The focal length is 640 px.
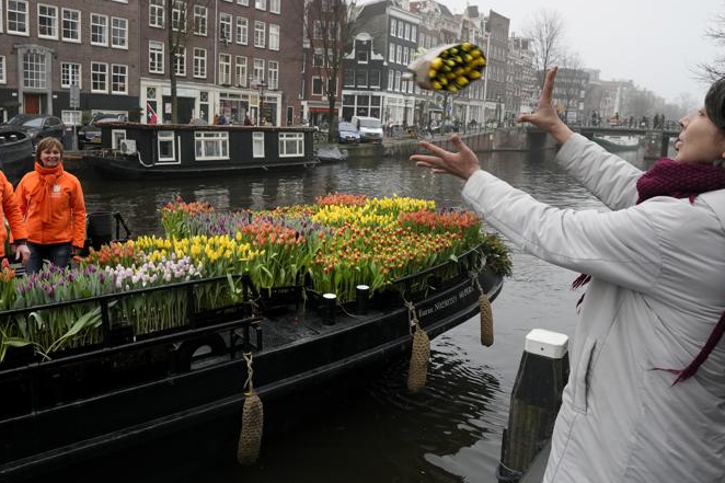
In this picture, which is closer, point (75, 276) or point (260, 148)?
point (75, 276)

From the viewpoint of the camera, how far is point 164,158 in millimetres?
21868

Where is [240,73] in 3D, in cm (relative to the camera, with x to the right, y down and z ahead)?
(-851, -1168, 4334)

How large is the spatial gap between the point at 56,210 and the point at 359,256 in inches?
118

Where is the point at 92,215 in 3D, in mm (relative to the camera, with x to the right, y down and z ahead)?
(-3250, -319, 7498)

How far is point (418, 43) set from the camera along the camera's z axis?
60.0 m

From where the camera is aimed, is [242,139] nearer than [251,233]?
No

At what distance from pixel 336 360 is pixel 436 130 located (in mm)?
44719

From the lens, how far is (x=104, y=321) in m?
3.84

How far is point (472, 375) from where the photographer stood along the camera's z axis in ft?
24.8

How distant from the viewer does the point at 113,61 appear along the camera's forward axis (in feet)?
113

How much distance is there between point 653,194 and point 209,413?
3.49 m

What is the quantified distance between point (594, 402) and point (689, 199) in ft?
2.05

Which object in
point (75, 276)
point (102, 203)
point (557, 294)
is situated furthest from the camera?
point (102, 203)

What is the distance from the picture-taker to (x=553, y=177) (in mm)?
33611

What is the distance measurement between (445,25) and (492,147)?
713 inches

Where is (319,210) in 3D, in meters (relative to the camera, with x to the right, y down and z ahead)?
(-0.56, -0.40, 8.17)

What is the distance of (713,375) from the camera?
5.60 ft

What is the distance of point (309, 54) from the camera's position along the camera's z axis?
49.8 meters

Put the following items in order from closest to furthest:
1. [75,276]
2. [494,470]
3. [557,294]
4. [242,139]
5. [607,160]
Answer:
1. [607,160]
2. [75,276]
3. [494,470]
4. [557,294]
5. [242,139]

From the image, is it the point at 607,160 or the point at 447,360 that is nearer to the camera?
the point at 607,160

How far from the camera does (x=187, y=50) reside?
39.5 metres

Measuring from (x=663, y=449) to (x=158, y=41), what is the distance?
40087mm
